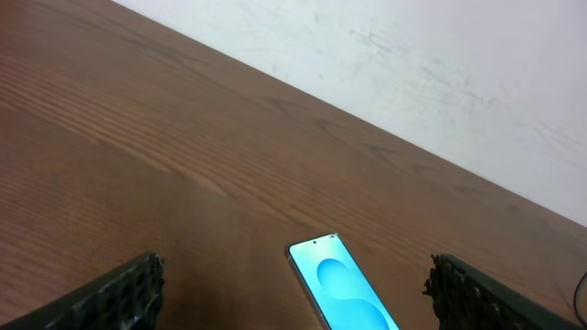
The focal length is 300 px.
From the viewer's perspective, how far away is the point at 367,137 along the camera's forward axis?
22.46 inches

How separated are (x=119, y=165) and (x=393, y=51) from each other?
485 millimetres

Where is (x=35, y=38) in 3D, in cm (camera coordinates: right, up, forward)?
(-32.5, 15.8, 36.8)

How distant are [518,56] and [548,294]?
40.2 centimetres

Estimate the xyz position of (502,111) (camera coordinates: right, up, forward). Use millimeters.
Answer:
(413, 109, 592)

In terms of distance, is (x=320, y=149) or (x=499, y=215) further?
(x=499, y=215)

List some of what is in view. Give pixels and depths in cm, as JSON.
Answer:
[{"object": "phone", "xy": [344, 289], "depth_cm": 27.8}]

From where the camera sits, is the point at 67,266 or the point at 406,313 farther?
the point at 406,313

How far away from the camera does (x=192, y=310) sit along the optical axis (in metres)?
0.22

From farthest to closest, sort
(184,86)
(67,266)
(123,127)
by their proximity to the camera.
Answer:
(184,86), (123,127), (67,266)

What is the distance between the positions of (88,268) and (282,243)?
16.0cm

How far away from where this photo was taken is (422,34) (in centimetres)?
52.6

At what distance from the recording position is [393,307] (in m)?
0.30

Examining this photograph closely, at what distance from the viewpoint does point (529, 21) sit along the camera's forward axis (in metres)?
0.50

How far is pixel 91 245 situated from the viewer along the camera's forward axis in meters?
0.22

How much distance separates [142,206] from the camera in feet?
0.86

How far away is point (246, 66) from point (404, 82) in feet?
1.01

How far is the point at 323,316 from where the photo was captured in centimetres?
25.1
